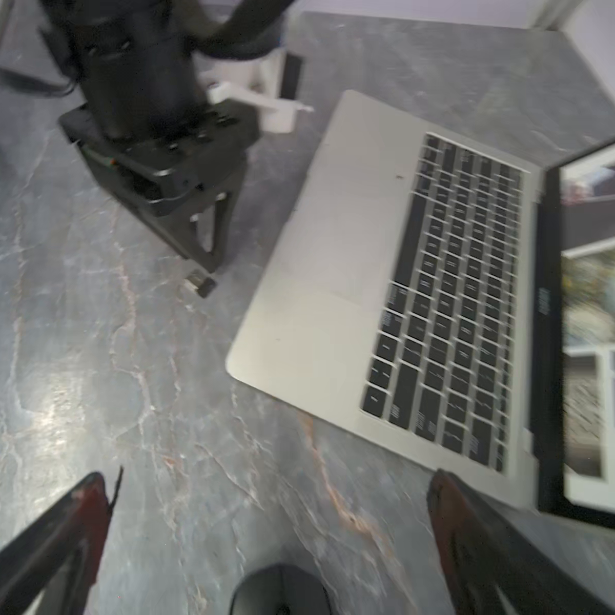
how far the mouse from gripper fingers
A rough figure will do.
Approximately 0.12 m.
